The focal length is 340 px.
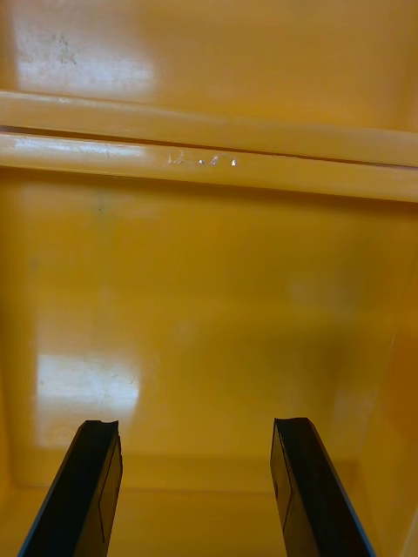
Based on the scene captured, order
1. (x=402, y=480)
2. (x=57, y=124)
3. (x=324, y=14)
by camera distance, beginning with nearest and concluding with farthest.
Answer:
1. (x=57, y=124)
2. (x=324, y=14)
3. (x=402, y=480)

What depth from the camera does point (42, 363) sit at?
0.850 ft

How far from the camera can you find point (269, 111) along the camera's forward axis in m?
0.21

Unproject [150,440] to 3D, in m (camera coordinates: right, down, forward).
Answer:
(-0.042, 0.142, 0.284)

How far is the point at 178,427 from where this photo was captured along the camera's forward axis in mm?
280

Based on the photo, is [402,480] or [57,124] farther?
[402,480]

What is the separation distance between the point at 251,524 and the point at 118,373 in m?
0.17

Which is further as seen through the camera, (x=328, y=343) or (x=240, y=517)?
(x=240, y=517)

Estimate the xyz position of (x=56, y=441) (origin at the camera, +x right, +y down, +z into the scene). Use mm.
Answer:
(-120, 143, 282)

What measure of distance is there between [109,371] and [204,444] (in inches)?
4.07

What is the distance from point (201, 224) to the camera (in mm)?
230

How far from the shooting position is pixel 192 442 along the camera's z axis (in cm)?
28.5

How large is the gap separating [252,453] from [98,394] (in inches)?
5.48

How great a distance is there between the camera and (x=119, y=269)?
238 millimetres

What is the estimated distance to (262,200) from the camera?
0.744 feet

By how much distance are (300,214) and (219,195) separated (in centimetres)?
5.6

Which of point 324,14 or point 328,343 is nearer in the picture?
point 324,14

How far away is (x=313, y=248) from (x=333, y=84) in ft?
0.34

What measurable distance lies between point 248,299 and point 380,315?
0.333 feet

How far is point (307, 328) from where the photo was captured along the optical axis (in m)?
0.26

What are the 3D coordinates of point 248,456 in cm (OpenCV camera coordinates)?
(4.1, 16.0, 29.2)

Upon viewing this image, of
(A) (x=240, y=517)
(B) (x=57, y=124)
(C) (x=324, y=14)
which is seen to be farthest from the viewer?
(A) (x=240, y=517)

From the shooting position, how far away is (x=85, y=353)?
0.26 m
